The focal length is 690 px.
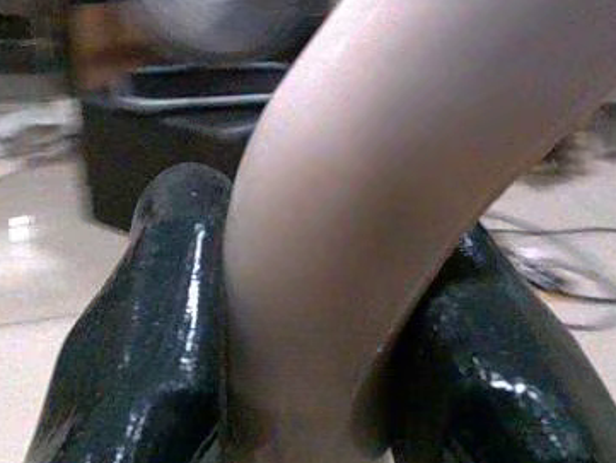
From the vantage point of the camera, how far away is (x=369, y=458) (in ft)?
0.262

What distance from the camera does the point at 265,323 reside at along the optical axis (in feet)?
0.224

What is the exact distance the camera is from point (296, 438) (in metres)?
0.074

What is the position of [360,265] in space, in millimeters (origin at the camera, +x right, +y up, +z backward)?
(5, -3, -63)

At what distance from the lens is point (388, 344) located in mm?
69

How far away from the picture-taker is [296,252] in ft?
0.210

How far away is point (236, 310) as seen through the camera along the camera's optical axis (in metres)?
0.070

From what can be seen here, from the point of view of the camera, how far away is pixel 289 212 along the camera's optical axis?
2.50 inches

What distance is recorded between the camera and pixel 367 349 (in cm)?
6.8

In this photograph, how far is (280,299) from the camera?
0.066m

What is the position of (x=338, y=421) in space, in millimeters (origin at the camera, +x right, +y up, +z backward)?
(3, -19, -74)
